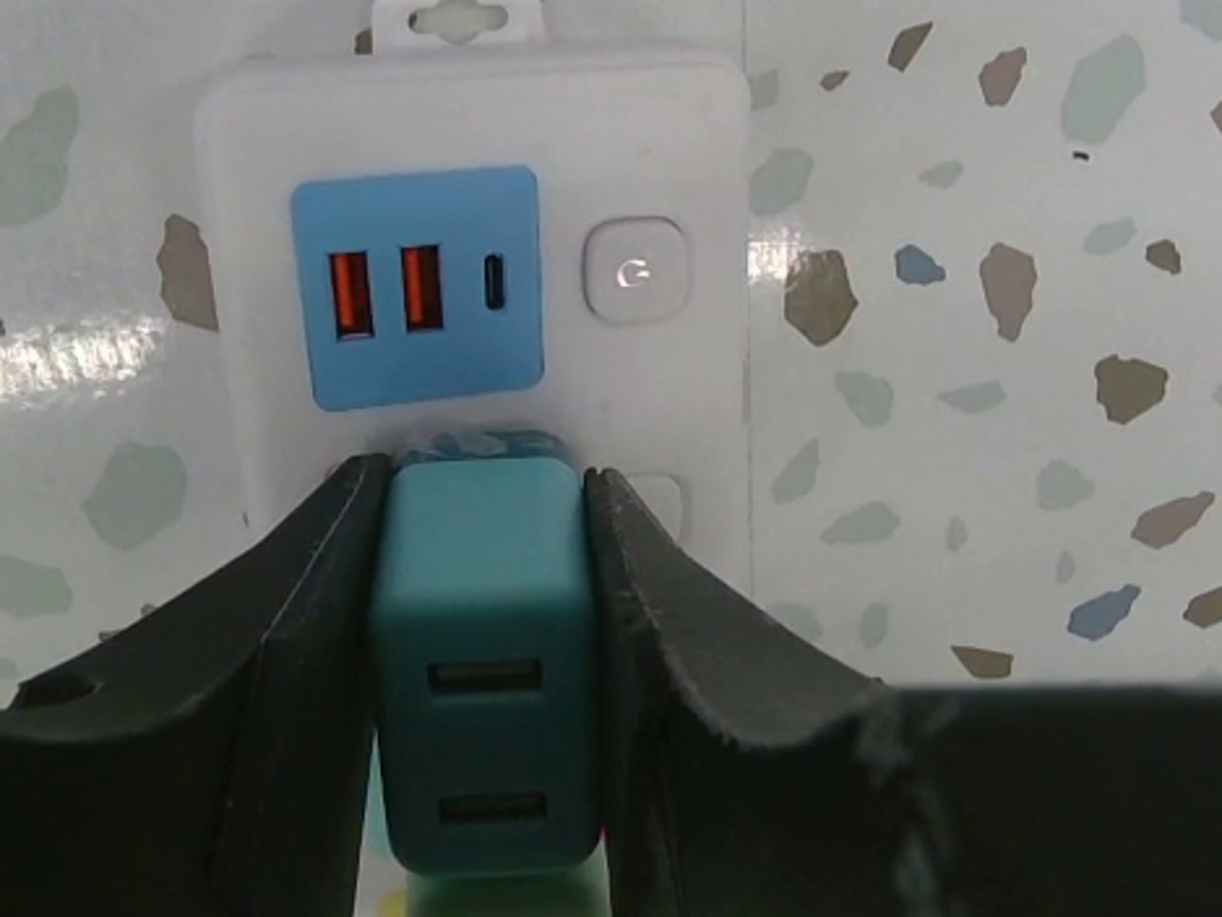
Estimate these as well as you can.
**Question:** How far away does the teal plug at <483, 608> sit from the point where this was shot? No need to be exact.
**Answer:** 109 millimeters

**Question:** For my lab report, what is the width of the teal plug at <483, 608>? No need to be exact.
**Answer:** 24 millimeters

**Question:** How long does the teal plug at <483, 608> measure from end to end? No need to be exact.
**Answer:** 49 millimeters

